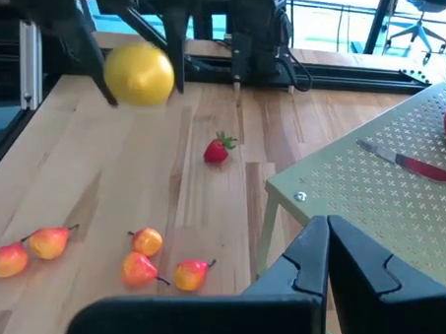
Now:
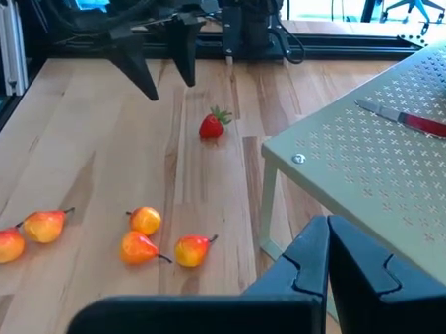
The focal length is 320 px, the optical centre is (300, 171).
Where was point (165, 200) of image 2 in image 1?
[167, 222]
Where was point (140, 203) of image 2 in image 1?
[142, 224]
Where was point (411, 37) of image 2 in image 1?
[412, 72]
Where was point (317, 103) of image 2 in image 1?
[319, 132]
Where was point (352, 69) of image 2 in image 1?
[355, 100]
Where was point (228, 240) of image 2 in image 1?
[226, 266]
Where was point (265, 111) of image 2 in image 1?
[268, 138]
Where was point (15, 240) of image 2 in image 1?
[19, 255]
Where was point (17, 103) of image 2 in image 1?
[30, 118]
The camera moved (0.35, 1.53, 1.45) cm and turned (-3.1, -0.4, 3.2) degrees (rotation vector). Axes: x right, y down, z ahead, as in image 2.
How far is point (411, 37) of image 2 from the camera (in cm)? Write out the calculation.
Match in image 1: (412, 72)
Lens distortion: small
Without the rotation = (412, 72) rotated by (3.1, 0.4, -3.2) degrees = (410, 46)
Parallax in y = 46 - 37 = 9 px, too small to triangulate
Estimated depth ≈ 72.5 cm
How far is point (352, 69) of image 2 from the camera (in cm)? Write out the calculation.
Match in image 1: (355, 100)
Lens distortion: small
Without the rotation = (355, 100) rotated by (3.1, 0.4, -3.2) degrees = (353, 78)
Parallax in y = 78 - 69 = 9 px, too small to triangulate
Estimated depth ≈ 63.6 cm
